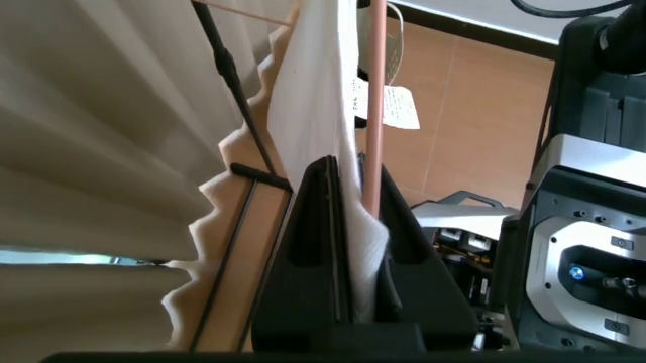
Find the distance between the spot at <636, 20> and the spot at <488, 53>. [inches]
The spot at <636, 20> and the spot at <488, 53> sit about 48.3 in from each other.
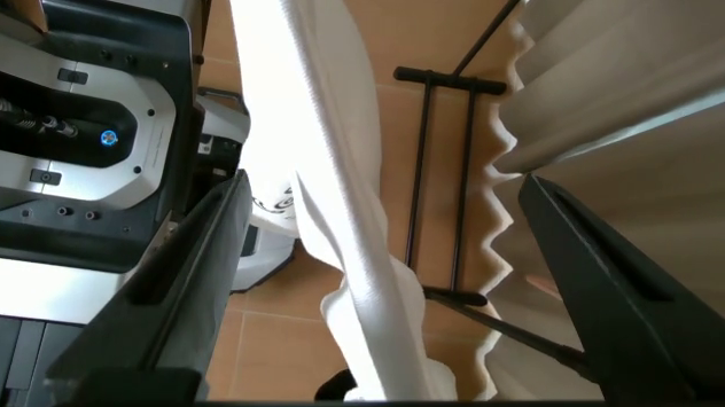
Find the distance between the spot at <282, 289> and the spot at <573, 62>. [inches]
The spot at <282, 289> and the spot at <573, 62> sit about 41.0 in from each other.
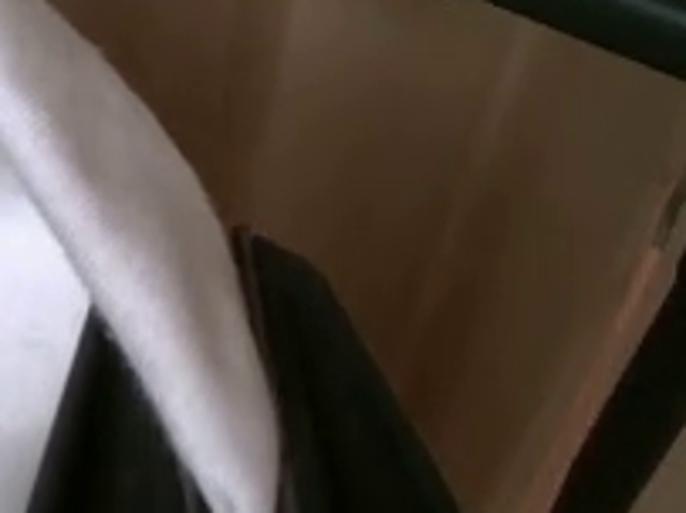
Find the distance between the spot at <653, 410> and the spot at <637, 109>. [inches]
The spot at <653, 410> and the spot at <637, 109> sit about 7.5 in from each other.
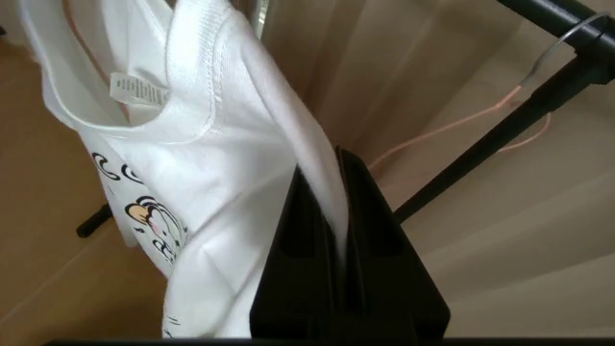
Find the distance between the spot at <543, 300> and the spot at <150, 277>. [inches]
The spot at <543, 300> and the spot at <150, 277> sit about 44.5 in from each other.
